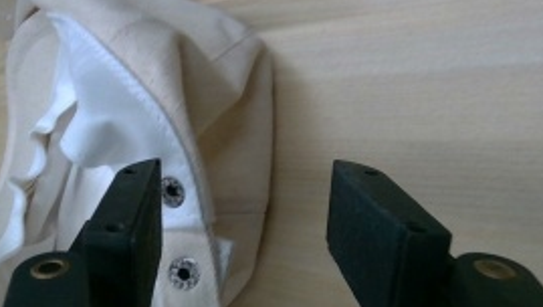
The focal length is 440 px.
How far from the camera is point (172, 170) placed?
0.128 m

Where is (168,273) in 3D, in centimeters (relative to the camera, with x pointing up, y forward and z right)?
(-3.7, 13.0, -3.1)

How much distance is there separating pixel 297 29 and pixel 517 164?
10.6 cm

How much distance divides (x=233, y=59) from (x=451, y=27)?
83 mm

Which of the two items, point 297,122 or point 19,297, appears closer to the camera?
point 19,297

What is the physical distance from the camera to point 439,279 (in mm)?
74

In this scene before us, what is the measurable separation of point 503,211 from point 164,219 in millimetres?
109

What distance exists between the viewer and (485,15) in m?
0.170

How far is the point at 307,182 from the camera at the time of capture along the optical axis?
0.617 ft

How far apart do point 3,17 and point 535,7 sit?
32.9 centimetres

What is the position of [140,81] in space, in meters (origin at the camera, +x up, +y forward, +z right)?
(0.021, 0.127, -0.039)

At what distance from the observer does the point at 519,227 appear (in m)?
0.150

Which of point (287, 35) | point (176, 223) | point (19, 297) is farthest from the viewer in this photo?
point (287, 35)

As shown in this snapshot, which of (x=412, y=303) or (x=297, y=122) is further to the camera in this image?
(x=297, y=122)

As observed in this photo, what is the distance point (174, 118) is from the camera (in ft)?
0.407

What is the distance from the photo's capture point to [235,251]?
0.173 metres

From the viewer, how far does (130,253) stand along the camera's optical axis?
0.069m

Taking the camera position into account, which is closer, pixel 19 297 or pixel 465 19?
pixel 19 297

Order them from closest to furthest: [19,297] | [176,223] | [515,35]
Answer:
[19,297] < [176,223] < [515,35]

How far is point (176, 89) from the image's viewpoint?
12.8 cm

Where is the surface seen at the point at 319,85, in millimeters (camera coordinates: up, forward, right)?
(29, 196, 20)

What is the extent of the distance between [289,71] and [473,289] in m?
0.151

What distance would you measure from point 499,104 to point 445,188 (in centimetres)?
3.4
